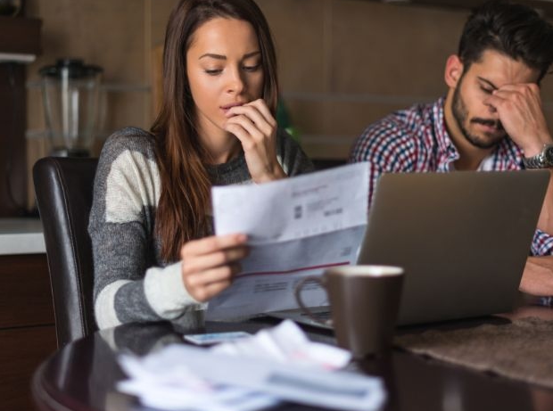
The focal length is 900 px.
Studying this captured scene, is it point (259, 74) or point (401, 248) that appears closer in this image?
point (401, 248)

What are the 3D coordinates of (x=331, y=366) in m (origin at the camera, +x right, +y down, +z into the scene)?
(0.05, 0.15, 0.82)

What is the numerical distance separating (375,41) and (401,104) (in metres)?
0.26

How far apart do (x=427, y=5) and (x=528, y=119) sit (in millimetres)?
1487

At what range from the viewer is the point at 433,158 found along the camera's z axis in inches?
86.9

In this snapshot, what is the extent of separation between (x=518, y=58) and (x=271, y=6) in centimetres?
116

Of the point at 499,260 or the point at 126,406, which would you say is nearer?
the point at 126,406

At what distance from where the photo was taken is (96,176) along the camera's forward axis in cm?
153

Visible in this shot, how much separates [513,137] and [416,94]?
139 centimetres

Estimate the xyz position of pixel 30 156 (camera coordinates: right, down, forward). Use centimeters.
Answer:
(-75, -15, 273)

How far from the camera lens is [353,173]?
100 cm

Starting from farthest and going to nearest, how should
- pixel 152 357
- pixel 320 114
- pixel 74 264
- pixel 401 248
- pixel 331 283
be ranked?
1. pixel 320 114
2. pixel 74 264
3. pixel 401 248
4. pixel 331 283
5. pixel 152 357

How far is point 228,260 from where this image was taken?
0.99 metres

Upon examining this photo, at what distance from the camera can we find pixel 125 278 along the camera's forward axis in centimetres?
135

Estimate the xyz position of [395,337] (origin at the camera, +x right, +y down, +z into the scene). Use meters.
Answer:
(0.14, 0.16, 1.09)

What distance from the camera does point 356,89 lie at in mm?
3351

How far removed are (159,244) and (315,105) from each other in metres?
1.85

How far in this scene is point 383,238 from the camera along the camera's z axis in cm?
108

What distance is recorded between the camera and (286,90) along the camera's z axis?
318 cm

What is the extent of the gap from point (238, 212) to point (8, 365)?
1453 mm

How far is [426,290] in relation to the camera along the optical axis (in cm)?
117

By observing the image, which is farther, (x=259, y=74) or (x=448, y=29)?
(x=448, y=29)

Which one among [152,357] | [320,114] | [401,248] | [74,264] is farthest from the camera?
[320,114]
